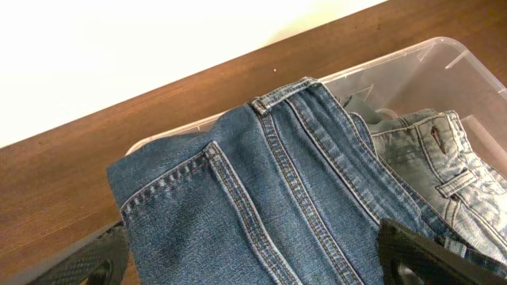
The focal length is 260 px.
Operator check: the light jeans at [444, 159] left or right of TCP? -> right
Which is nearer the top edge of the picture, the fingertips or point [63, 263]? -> the fingertips
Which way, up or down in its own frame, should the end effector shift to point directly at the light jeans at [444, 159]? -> down
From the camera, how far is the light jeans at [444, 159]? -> 27.0 cm
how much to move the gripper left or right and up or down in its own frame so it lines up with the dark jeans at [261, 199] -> 0.7 cm right; 6.1 cm down
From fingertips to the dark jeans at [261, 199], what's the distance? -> 11.6 cm
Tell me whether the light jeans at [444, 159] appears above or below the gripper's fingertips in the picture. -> above
